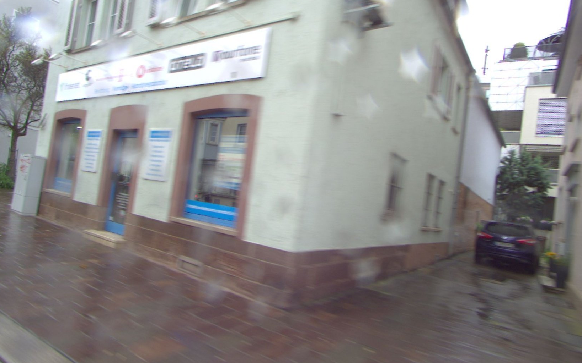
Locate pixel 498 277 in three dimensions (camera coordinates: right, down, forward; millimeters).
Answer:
(5630, 2511, 9314)

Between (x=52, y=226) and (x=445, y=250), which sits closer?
(x=52, y=226)

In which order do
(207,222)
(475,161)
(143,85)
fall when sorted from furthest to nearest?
(475,161) > (143,85) > (207,222)

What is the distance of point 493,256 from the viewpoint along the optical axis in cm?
1094

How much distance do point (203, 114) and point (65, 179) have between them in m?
5.81

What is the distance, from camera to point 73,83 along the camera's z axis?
28.5ft

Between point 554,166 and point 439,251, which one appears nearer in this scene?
point 439,251

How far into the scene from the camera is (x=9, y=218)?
27.8 feet

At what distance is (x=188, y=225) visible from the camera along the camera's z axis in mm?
5643

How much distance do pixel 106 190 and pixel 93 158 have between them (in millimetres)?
892

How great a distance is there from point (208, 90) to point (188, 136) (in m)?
0.82

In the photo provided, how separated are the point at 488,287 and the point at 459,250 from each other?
223 inches

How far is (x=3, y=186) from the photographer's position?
15684 millimetres

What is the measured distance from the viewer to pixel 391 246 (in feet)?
23.5

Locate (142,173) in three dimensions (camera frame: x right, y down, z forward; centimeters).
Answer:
(-276, -14, 659)

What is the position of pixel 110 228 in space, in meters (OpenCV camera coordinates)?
(-3.73, 0.94, 7.31)

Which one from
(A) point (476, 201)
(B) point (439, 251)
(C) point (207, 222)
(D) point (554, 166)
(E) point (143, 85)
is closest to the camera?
(C) point (207, 222)

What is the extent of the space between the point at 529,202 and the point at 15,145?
2606 cm

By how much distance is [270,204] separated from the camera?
4722mm

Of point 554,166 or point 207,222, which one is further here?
point 554,166

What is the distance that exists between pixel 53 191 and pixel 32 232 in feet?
4.18

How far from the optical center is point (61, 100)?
9043 millimetres

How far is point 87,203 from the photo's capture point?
7.65 m
